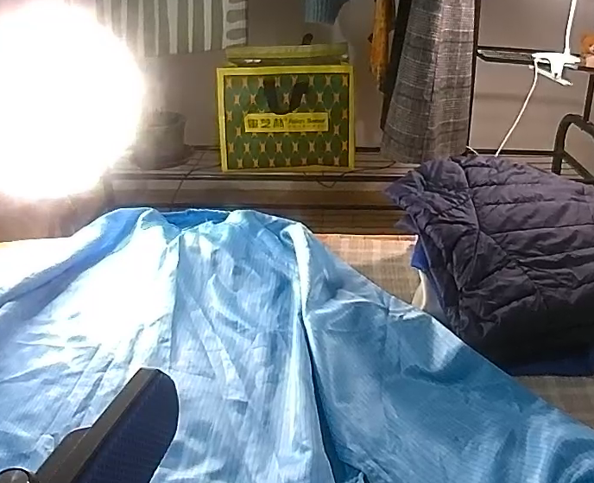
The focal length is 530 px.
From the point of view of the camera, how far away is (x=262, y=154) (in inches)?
53.26

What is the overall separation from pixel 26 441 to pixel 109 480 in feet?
1.65

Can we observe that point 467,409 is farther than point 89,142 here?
No

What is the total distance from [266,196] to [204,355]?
82.2cm

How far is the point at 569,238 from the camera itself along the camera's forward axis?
1.912 ft

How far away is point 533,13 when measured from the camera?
1409mm

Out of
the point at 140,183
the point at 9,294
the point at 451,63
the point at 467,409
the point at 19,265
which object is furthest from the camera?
the point at 140,183

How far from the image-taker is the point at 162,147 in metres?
1.46

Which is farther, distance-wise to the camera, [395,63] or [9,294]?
[395,63]

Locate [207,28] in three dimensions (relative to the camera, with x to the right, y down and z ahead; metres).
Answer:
(-0.245, -0.540, 1.291)

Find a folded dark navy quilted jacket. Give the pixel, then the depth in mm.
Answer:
(536, 257), 571 mm

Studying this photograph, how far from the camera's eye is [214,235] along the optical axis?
0.84 metres

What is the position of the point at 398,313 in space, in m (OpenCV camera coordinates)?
(0.117, 0.085, 0.616)

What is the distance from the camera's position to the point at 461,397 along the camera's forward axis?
51.8 centimetres

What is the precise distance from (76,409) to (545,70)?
120.1cm

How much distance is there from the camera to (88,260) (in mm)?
812

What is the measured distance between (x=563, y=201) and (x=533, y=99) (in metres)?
1.13

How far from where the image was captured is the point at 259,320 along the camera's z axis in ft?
2.17
